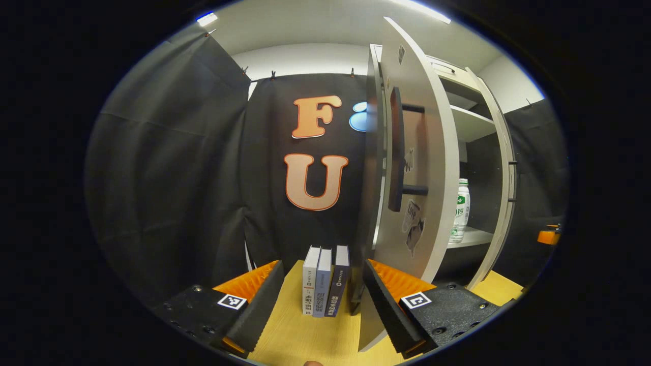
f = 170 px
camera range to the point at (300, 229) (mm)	824
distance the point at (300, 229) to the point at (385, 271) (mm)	753
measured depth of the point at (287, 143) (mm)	811
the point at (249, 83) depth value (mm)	752
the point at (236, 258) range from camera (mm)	697
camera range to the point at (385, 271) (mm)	115
